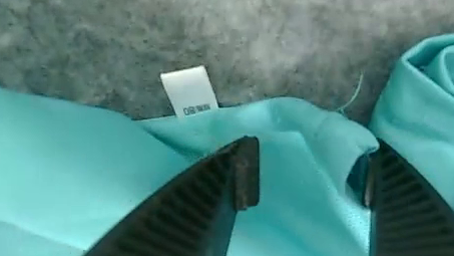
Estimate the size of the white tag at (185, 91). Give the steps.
True span ≈ 1.4 cm
Edge pixels: (168, 96), (211, 85)
Span in the image = √((211 − 168)² + (96 − 85)²) = 44 px
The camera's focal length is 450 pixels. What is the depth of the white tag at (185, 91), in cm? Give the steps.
Depth = focal length × true span / span in the image = 450 × 1.4 / 44 = 14.3 cm
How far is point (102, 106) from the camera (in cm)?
14.2
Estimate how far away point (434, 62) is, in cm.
11.8
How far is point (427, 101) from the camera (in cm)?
11.9
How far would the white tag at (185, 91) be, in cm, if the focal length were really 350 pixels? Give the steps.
Depth = focal length × true span / span in the image = 350 × 1.4 / 44 = 11.1 cm
